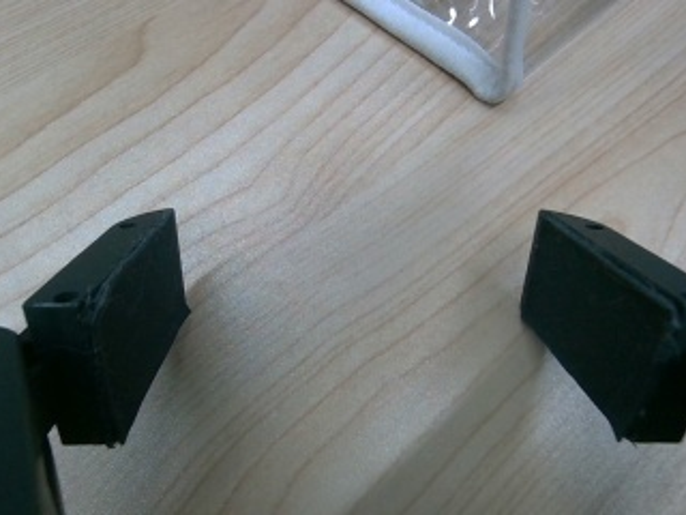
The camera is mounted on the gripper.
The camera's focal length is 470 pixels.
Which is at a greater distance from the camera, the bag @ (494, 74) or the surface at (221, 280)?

the bag @ (494, 74)

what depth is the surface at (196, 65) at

13.3 cm

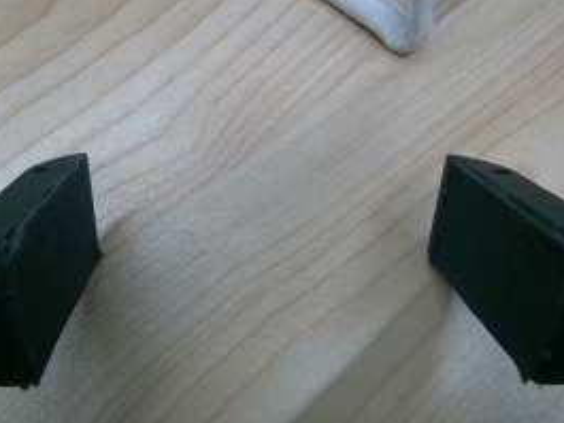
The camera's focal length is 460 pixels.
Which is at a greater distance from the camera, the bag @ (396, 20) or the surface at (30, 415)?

the bag @ (396, 20)

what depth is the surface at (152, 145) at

11.4 cm

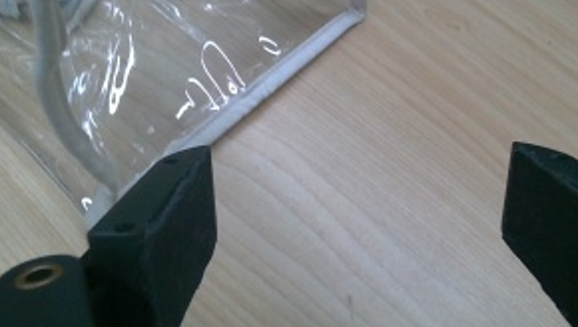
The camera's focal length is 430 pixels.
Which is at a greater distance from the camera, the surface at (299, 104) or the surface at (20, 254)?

the surface at (299, 104)

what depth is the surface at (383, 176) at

22.7 cm

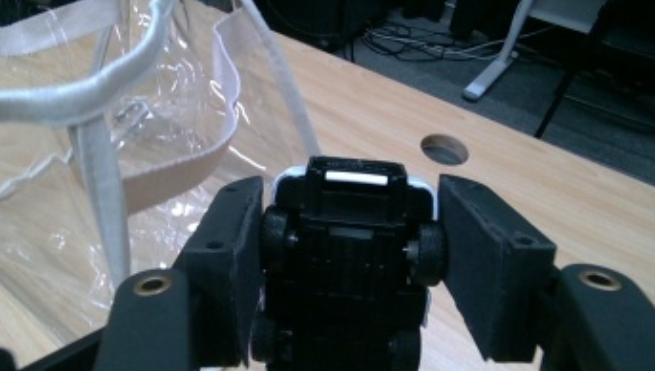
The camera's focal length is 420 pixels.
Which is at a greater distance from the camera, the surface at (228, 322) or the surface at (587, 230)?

the surface at (587, 230)

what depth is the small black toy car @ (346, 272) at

9.3 cm

